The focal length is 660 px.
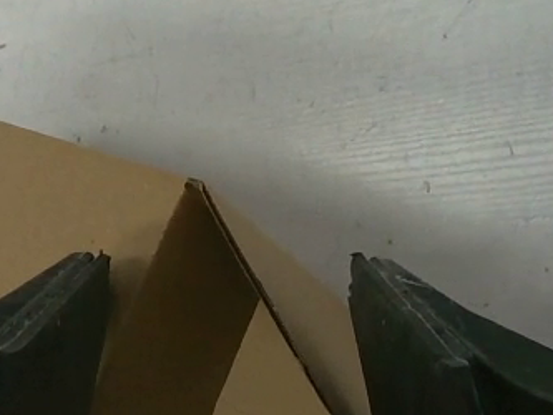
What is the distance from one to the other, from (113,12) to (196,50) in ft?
0.24

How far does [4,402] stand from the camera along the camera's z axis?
0.264 ft

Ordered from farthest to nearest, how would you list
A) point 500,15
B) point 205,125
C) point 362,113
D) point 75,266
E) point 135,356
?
point 205,125 → point 362,113 → point 500,15 → point 135,356 → point 75,266

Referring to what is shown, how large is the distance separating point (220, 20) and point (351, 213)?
0.430 feet

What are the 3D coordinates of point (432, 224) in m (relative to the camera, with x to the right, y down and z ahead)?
(0.068, 0.007, 0.294)

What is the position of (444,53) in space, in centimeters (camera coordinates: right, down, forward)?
(7.4, -6.9, 29.1)

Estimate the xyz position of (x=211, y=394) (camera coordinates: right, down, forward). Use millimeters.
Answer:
(-19, 53, 191)

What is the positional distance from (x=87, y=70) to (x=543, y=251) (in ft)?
0.94

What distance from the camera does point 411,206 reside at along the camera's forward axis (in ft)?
0.98

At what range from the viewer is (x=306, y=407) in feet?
1.02

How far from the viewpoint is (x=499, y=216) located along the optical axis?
28.0cm

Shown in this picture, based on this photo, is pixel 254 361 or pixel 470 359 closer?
pixel 470 359

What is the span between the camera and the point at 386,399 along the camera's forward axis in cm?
12.0

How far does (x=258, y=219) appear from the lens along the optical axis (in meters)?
0.34

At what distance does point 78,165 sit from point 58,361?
7.2 centimetres

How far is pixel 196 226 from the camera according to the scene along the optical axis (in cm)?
15.7

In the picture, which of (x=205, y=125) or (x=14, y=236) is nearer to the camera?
(x=14, y=236)

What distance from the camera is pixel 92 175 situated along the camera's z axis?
6.37 inches

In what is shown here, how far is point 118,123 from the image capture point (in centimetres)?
39.1

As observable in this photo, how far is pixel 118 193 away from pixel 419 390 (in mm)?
87

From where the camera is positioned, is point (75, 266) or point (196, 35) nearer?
point (75, 266)

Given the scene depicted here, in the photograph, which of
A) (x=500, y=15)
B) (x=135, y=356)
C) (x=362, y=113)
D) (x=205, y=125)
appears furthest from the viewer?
(x=205, y=125)

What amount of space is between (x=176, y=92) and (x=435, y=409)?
0.30 metres
